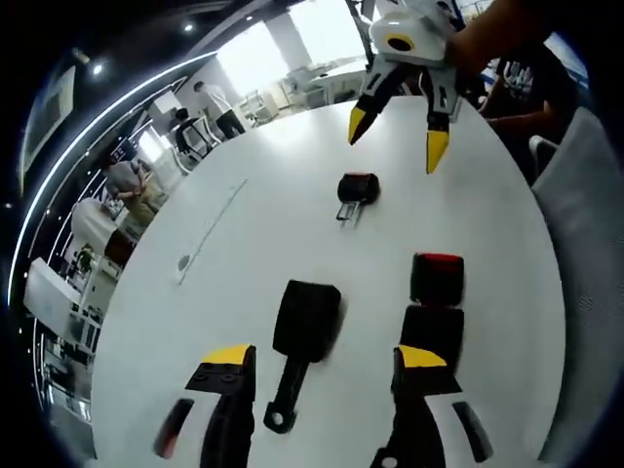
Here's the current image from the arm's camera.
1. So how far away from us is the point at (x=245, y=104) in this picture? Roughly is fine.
3104 millimeters
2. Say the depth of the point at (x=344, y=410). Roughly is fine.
140 millimeters
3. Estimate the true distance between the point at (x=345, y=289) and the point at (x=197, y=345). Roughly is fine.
222 millimeters
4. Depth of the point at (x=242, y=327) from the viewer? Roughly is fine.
225 millimeters
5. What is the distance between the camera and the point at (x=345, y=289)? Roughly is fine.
210 millimeters
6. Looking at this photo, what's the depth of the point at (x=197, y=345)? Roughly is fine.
230 millimeters
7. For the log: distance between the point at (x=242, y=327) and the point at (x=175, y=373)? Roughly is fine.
156 millimeters
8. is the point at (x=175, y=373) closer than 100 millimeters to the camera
No
